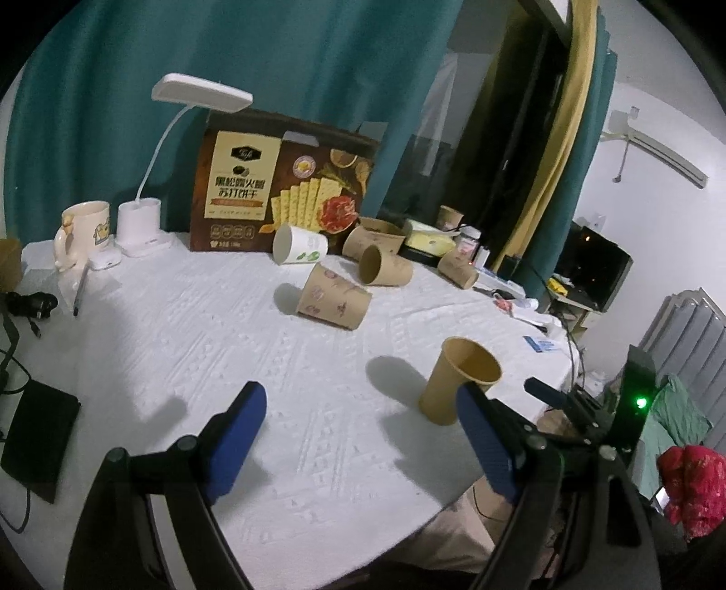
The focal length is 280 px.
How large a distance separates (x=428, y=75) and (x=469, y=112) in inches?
36.19

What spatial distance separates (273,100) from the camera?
0.418m

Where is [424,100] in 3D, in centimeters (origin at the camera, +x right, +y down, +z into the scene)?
(15.1, -48.9, 50.4)

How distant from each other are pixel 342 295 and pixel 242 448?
0.879 feet

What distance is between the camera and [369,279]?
1.669 feet

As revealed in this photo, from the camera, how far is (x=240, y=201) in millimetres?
417

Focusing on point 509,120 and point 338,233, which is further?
point 509,120

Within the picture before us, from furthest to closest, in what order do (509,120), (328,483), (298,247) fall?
1. (509,120)
2. (298,247)
3. (328,483)

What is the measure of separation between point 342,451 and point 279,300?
0.766ft

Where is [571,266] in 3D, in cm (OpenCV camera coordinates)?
(148.0, -30.3, 151.8)

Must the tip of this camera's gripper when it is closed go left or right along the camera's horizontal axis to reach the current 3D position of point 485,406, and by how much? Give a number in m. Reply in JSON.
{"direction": "right", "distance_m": 0.048}

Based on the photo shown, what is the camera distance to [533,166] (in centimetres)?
95.2

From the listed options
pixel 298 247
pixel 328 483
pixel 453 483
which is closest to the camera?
pixel 328 483

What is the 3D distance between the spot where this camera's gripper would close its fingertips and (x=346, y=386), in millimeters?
167

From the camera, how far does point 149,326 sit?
0.831 feet

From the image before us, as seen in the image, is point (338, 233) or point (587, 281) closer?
point (338, 233)

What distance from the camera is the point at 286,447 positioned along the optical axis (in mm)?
208

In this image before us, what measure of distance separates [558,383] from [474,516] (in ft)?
0.946

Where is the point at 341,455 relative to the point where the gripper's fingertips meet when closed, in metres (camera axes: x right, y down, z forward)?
(-0.015, 0.091, 0.087)

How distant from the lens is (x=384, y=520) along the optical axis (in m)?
0.175

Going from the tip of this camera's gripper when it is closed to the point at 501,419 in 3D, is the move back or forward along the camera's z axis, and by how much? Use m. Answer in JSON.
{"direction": "back", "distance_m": 0.046}

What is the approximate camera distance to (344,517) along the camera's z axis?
169 mm

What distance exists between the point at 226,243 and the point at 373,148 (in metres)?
0.331

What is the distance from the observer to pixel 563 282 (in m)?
1.292

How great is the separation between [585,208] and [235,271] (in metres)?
2.342

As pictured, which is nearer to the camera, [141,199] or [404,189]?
[141,199]

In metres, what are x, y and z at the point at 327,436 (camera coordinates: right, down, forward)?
(-0.029, 0.113, 0.231)
